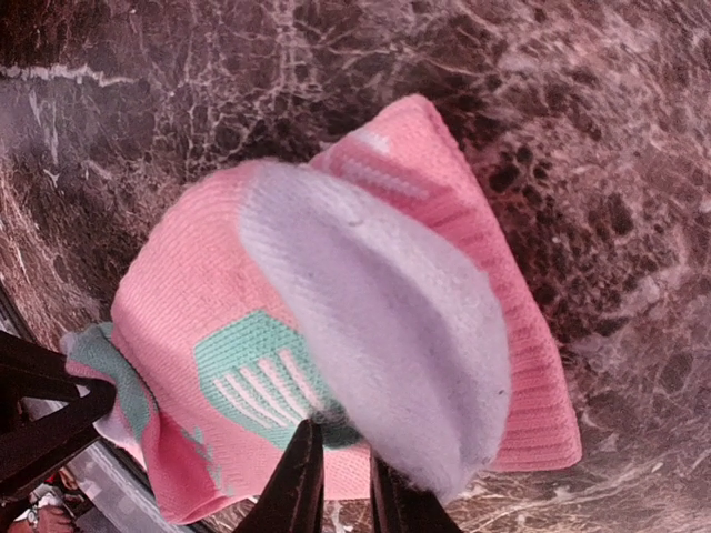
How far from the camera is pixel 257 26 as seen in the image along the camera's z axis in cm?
7.1

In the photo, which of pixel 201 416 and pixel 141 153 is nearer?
pixel 141 153

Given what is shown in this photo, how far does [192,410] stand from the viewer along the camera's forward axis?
12.2cm

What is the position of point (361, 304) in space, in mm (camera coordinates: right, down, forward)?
(3, 7, 66)

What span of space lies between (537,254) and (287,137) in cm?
5.6

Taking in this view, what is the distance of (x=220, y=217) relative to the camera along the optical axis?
0.074 m

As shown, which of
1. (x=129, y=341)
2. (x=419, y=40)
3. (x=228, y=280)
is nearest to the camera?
(x=419, y=40)

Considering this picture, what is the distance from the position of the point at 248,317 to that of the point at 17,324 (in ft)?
1.109

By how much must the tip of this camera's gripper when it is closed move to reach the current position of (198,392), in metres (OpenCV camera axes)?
(-0.048, -0.011, 0.019)

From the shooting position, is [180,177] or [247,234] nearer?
[247,234]

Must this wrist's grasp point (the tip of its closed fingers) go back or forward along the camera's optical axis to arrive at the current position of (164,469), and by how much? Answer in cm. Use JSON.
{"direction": "forward", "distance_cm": 3.2}

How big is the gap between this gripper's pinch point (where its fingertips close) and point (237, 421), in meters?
0.039

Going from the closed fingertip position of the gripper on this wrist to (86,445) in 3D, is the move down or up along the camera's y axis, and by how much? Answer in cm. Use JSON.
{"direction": "down", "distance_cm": 2.8}

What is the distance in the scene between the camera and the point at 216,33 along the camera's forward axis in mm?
75

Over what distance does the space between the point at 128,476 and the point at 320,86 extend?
0.329 meters

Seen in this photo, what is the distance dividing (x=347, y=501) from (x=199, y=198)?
6.8 cm

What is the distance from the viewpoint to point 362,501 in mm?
83

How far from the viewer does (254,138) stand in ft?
0.268

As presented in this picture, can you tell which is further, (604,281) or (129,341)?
(129,341)

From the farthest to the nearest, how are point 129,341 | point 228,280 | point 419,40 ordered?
point 129,341 > point 228,280 > point 419,40

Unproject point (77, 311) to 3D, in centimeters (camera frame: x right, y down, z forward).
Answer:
(-14.1, 2.4, 16.6)

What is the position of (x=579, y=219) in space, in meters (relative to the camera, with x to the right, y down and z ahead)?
(0.042, -0.008, 0.059)

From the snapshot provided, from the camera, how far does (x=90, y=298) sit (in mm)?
151

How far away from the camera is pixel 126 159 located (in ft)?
0.342

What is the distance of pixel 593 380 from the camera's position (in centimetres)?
6.8

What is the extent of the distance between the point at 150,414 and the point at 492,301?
135mm

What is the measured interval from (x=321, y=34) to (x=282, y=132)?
0.023 meters
